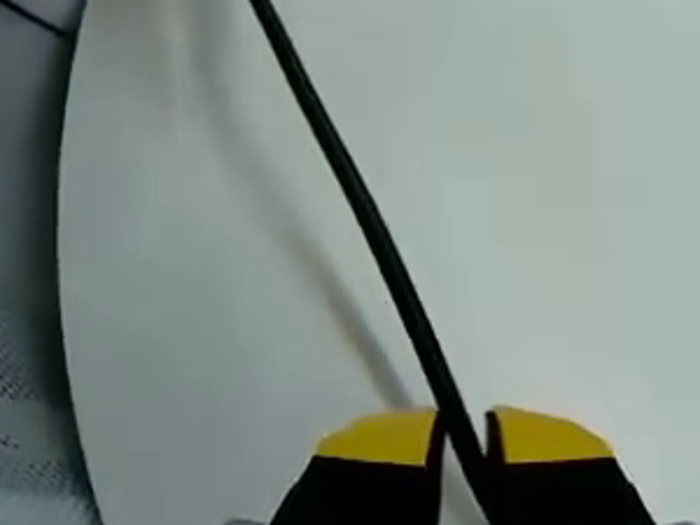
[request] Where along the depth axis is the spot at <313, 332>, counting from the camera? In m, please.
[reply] 0.166
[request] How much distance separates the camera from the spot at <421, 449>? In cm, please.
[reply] 8.9
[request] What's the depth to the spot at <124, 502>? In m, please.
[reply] 0.144
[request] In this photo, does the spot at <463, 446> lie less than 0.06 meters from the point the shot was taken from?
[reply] No
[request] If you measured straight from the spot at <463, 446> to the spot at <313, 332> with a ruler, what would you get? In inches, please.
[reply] 2.8
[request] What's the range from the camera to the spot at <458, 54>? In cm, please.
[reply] 22.2
